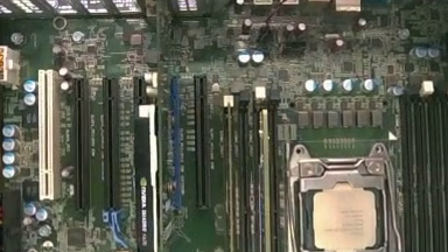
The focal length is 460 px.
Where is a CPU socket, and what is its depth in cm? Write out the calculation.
Position in the image: (344, 236)
Edge pixels: (290, 220), (395, 218)
Apparent size = sqrt((395 - 290)**2 + (220 - 218)**2) = 105 px
Actual size ~ 7.3 cm
Depth = focal length * actual size / apparent size = 460 * 7.3 / 105 = 32.0 cm
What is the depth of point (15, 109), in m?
0.31
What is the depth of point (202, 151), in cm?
31.5
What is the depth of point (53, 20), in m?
0.32
